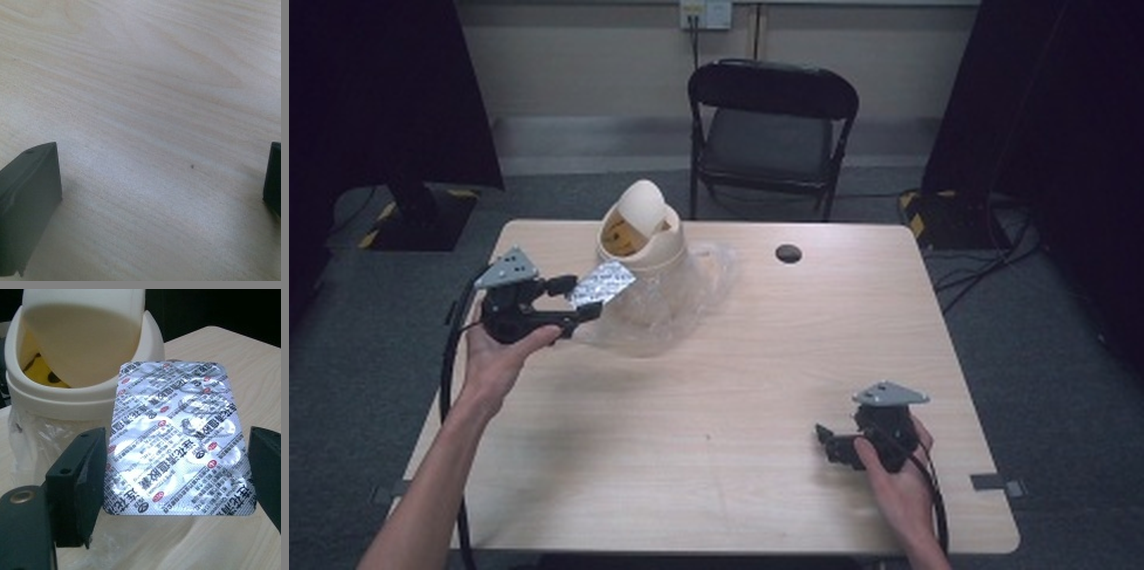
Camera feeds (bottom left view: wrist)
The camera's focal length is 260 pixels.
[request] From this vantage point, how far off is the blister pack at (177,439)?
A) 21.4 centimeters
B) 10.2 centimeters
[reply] B)
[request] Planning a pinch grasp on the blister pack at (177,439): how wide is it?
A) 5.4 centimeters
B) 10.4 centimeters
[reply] A)
